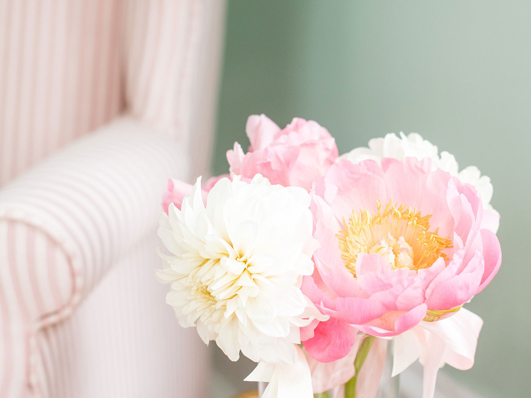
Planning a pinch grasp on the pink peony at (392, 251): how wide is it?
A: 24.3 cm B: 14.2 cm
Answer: B
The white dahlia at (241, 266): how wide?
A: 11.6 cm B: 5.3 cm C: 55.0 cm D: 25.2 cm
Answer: A
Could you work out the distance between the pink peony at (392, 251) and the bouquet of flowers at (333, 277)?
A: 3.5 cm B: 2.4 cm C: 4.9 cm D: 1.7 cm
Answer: C
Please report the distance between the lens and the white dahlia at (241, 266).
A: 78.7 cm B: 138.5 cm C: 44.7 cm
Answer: A
